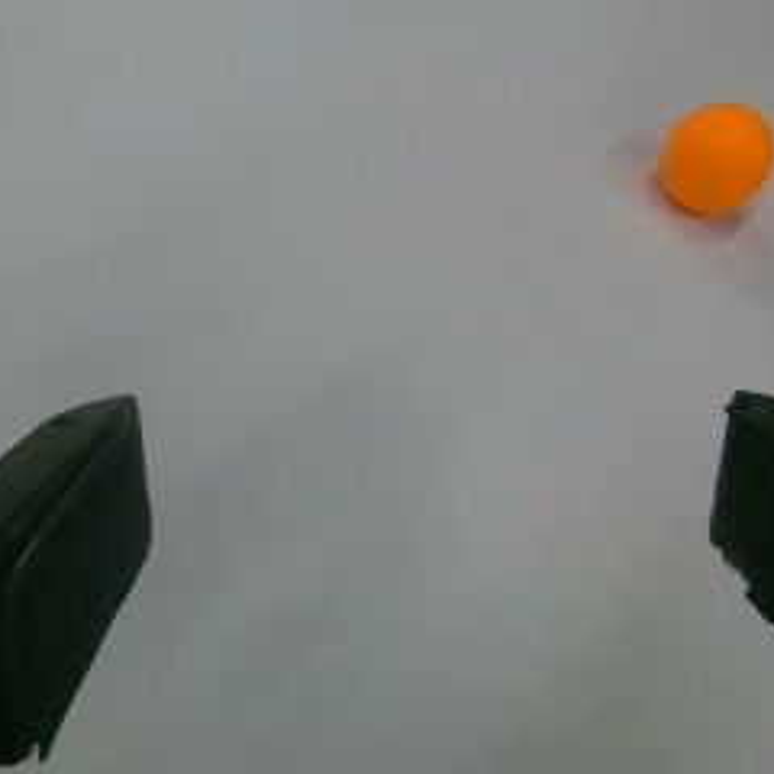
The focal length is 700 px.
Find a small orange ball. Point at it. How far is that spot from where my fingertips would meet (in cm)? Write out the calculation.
Where the fingertips would meet: pixel (421, 433), depth ≈ 11.4 cm
Small orange ball: pixel (717, 156), depth ≈ 25.2 cm
Ahead = object depth - fingertip depth = 25.2 - 11.4 = 13.8 cm
Right of the fingertips ≈ 11.9 cm
Down from the fingertips ≈ -9.1 cm
Straight-line distance = √(ahead² + right² + down²) = √(13.8² + 11.9² + (-9.1)²) = 20.4 cm
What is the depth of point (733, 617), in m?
0.194
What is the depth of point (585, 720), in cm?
17.4
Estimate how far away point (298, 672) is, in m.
0.169
